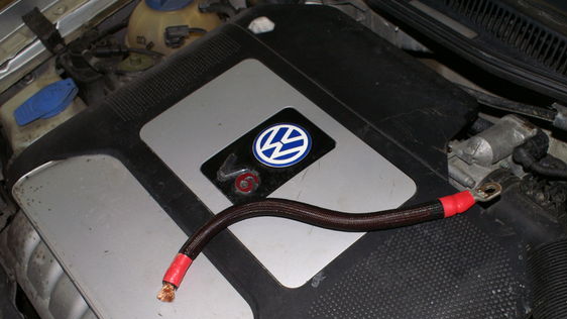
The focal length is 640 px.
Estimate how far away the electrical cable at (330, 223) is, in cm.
72.7
